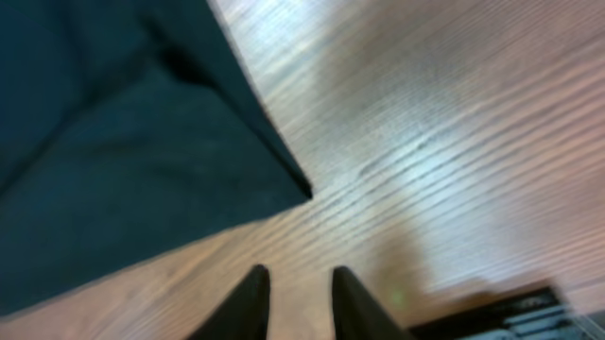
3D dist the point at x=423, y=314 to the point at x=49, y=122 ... 38.0 centimeters
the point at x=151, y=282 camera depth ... 33.5 centimeters
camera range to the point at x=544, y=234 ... 24.9 centimeters
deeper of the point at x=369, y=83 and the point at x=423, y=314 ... the point at x=423, y=314
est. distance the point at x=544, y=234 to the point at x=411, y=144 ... 14.4 centimeters
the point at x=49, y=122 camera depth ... 23.5 centimeters
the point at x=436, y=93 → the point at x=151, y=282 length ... 33.5 centimeters
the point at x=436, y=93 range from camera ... 19.8 centimeters
